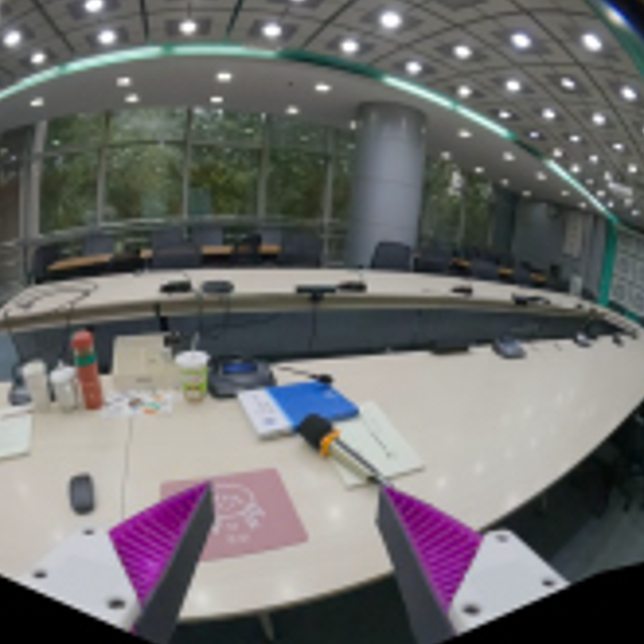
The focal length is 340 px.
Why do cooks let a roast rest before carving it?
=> Resting helps the meat hold on to its juices when it's sliced.
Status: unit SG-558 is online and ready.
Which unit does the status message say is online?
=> SG-558
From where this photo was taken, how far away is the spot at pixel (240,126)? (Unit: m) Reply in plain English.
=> Depth: 4.99 metres.
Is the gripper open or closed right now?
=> It's open.
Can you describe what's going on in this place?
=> This looks like a large meeting room with long, pale curved tables, tall windows with greenery outside and many ceiling lights. The nearest table holds a microphone, papers, a blue item, bottles and a cup. Two gripper fingers with purple ridged pads reach in from the bottom.
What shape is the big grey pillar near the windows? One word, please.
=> Cylindrical
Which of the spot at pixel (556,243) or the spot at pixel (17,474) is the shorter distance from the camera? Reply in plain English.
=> It looks like the spot at pixel (17,474) is nearer.
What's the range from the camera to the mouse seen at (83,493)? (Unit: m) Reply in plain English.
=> 0.49 metres or so.
